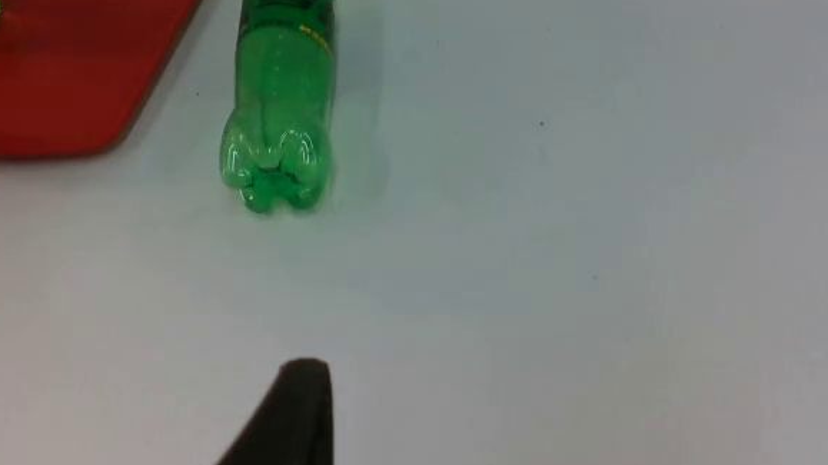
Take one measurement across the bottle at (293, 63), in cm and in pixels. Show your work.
Actual size ~ 5.8 cm
Edges: (236, 62), (334, 65)
Size in the image = sqrt((334 - 236)**2 + (65 - 62)**2) = 98 px
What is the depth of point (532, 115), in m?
0.53
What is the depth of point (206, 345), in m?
0.44
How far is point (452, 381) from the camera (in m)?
0.42
